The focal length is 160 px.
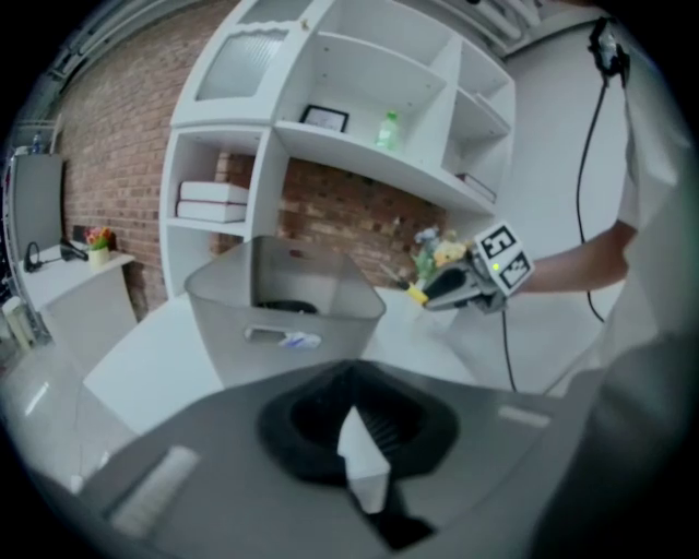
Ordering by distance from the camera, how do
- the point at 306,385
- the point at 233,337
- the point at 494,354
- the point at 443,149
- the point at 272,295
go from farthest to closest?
1. the point at 494,354
2. the point at 272,295
3. the point at 443,149
4. the point at 233,337
5. the point at 306,385

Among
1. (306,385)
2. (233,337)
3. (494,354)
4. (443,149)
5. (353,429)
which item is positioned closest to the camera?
(306,385)

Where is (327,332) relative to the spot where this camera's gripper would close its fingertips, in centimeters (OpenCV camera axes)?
(-3.4, 0.3, 6.2)

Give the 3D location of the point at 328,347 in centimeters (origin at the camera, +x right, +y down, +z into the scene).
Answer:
(-2.7, 8.0, 18.5)

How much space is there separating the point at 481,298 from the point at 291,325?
300 mm

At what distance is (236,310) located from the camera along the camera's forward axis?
0.135m

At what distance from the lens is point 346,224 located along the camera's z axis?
0.669 metres

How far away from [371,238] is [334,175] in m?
0.306

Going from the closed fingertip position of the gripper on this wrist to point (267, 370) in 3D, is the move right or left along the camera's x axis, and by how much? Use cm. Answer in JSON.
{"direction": "left", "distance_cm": 11.8}

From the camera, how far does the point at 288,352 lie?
0.175 metres

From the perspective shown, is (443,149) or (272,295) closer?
(443,149)

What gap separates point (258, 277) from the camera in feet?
1.422

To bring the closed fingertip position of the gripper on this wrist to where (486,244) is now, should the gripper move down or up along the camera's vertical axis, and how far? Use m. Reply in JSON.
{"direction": "up", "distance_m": 0.111}

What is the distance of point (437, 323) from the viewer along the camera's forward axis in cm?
63.7

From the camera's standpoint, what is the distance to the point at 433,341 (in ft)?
1.900

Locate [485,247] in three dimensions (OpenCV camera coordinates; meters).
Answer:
(0.213, -0.052, 0.216)

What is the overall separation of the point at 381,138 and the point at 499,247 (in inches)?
18.40

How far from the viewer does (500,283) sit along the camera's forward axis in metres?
0.192

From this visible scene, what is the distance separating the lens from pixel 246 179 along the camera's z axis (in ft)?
1.746

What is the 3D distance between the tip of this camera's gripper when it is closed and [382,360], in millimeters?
373

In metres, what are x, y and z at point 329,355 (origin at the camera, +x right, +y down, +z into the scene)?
(-0.027, 0.093, 0.192)

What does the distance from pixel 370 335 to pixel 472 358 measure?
89.6cm

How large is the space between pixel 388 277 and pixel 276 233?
0.552 meters

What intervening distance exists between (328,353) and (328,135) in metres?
0.422

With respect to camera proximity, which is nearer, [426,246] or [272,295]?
[272,295]

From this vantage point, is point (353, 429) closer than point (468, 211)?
Yes

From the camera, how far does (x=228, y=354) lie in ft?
0.528
